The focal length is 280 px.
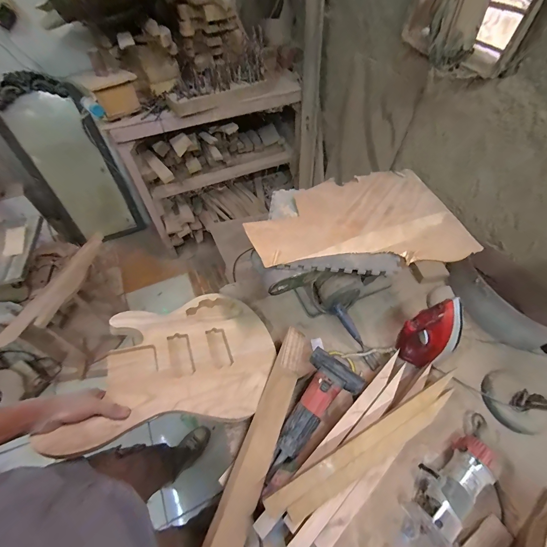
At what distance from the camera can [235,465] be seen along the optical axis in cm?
57.5

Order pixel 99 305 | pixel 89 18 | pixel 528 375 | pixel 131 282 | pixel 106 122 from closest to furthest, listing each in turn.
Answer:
pixel 528 375 → pixel 89 18 → pixel 106 122 → pixel 99 305 → pixel 131 282

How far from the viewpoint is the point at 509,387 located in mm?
686

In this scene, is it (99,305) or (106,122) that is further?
(99,305)

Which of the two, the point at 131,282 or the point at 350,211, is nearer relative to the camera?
the point at 350,211

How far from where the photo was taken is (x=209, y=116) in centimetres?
129.1

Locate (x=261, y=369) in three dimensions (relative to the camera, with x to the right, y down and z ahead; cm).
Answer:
(-2.9, 23.8, 68.9)

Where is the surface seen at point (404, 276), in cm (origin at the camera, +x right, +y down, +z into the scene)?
(43.4, 1.1, 91.7)

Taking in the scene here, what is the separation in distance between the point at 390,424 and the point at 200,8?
1.683 meters

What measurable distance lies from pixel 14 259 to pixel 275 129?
135.4 cm

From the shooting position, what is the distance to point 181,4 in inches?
46.19

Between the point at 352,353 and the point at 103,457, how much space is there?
2.096 feet

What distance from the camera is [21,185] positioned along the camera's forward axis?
149.3 centimetres

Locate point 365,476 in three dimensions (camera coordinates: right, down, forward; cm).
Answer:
(18.3, 40.6, 55.6)

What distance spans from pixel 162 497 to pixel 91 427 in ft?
2.830

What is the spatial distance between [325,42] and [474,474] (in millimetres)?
1639

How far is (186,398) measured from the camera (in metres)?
0.578

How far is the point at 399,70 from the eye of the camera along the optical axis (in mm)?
1013

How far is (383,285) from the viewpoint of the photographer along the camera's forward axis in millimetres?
894

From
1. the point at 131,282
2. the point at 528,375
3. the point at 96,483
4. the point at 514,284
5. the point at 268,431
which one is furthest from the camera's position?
the point at 131,282

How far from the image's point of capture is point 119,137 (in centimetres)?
118.9

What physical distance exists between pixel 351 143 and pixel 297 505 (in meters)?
1.475

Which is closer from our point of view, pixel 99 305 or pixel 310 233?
pixel 310 233
